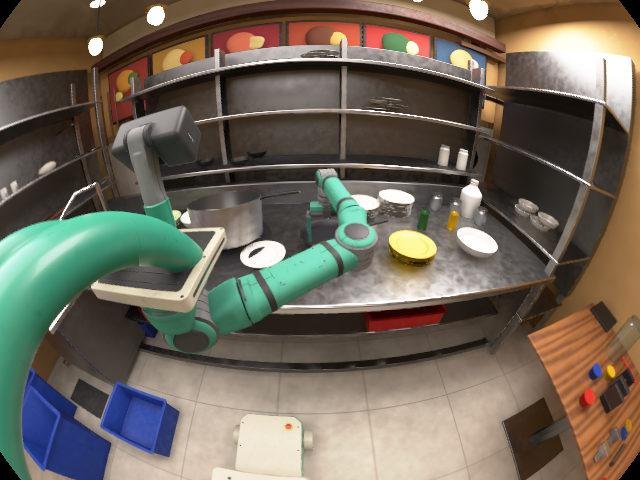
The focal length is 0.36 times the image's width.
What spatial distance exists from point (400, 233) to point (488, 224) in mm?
952

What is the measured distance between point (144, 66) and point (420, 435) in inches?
160.81

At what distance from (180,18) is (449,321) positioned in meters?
3.81

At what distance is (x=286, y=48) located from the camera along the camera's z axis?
139.7cm

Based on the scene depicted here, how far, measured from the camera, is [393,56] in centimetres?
143.1

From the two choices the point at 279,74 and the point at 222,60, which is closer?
the point at 222,60

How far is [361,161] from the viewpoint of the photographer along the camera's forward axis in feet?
5.52

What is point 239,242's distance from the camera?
1155mm

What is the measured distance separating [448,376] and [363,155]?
1943 mm

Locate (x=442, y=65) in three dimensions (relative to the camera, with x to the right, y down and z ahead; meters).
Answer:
(1.087, -1.548, 1.434)

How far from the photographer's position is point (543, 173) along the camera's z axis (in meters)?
1.33

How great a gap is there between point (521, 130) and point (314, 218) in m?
2.26

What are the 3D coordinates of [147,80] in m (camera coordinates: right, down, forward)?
(-1.628, -1.506, 1.373)

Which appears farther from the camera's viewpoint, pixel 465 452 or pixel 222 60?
pixel 222 60

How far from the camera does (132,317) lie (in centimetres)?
132.3

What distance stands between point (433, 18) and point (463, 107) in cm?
94.7

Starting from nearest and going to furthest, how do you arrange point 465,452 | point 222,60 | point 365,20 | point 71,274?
point 71,274 < point 465,452 < point 222,60 < point 365,20

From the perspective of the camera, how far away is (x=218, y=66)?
1272mm

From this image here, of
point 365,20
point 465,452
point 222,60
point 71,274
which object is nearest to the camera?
point 71,274

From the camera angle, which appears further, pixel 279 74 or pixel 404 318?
pixel 279 74

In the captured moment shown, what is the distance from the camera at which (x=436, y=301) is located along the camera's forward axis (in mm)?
919

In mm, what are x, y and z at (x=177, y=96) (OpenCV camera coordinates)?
(-1283, -1292, 1521)

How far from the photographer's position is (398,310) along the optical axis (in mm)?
1486
